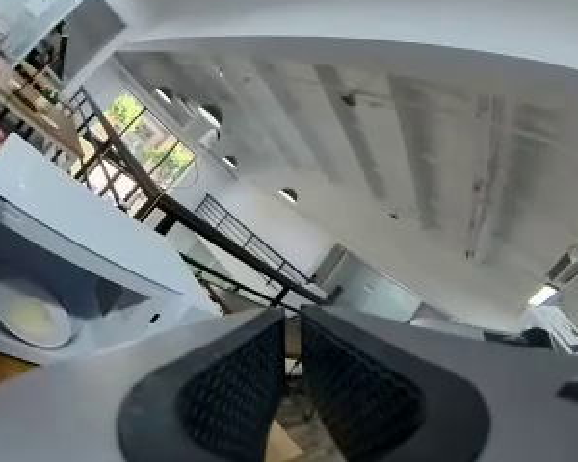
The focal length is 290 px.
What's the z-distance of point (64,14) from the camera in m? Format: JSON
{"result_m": 3.12}

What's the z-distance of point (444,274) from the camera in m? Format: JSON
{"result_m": 6.03}

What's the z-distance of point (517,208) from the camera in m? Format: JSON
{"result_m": 3.25}

